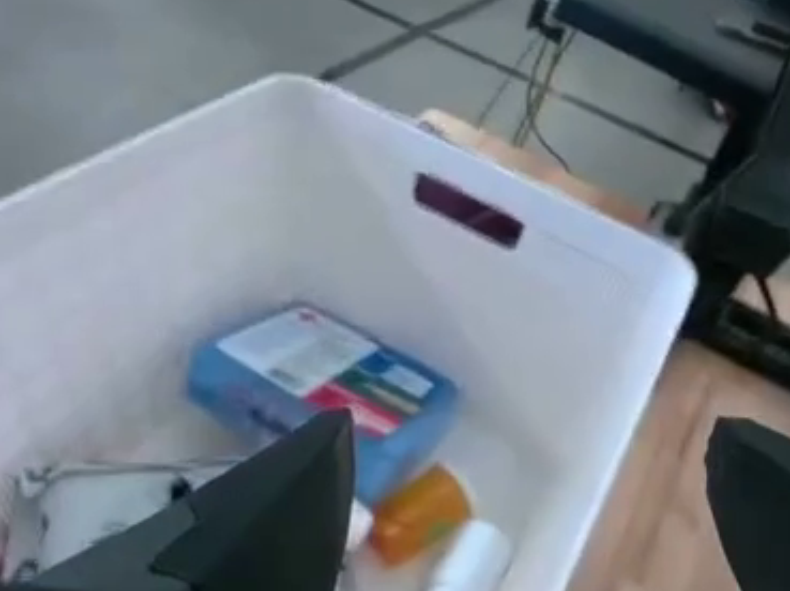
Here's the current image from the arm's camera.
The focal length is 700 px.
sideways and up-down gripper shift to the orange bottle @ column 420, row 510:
left 4.2cm and down 21.2cm
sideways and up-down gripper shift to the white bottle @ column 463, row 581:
left 1.4cm and down 22.9cm
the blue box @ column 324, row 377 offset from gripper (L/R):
left 10.7cm
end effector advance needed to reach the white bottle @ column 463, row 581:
23.4cm
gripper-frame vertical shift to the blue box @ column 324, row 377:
down 13.9cm
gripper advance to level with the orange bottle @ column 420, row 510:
28.0cm
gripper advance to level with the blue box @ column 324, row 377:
32.3cm
